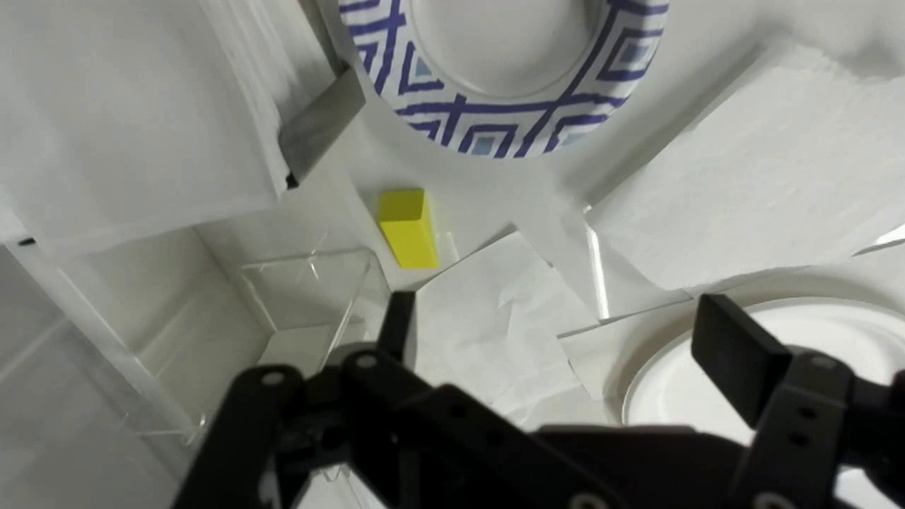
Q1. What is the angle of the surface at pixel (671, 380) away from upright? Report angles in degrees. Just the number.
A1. 70

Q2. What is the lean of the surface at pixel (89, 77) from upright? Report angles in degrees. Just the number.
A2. 84

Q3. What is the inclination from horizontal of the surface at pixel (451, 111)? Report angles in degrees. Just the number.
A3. 63

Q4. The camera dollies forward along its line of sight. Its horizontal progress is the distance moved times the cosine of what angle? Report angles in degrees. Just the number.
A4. 55

